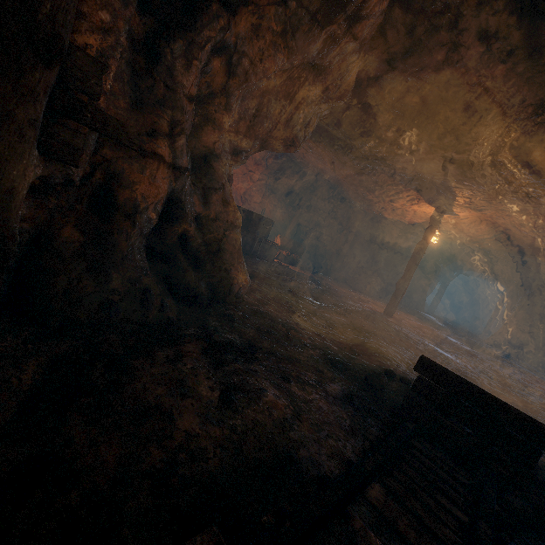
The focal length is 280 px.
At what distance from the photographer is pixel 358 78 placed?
5.91 metres

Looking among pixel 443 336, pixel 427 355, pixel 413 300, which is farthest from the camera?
pixel 413 300

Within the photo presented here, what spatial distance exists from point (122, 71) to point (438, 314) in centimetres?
3065

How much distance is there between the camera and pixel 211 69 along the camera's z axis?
402cm

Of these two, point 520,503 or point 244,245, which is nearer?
point 520,503

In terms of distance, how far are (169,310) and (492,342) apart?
2165 cm

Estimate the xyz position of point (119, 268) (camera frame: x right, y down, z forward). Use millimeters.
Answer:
(-1612, -40, 2935)

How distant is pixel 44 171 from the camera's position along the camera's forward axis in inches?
89.3

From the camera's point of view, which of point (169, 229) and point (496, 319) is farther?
point (496, 319)

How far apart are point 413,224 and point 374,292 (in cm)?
461

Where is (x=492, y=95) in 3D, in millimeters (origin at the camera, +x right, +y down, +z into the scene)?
(3630, -2920, 4611)

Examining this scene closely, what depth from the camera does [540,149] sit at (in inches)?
203

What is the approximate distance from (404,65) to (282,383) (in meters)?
5.54

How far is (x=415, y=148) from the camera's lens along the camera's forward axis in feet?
22.4

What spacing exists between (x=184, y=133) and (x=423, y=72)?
417 centimetres

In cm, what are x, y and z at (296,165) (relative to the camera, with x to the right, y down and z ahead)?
(135, -600, 1567)

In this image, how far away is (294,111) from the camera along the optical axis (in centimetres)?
592

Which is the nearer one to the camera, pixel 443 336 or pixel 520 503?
pixel 520 503

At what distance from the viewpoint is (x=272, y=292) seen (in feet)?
22.2

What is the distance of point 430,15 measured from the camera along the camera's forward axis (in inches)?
152

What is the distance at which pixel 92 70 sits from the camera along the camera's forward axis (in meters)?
1.90

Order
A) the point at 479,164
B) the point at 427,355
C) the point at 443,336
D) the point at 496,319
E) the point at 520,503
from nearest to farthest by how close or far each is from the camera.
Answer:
the point at 520,503 < the point at 479,164 < the point at 427,355 < the point at 443,336 < the point at 496,319

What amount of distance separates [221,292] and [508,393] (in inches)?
297
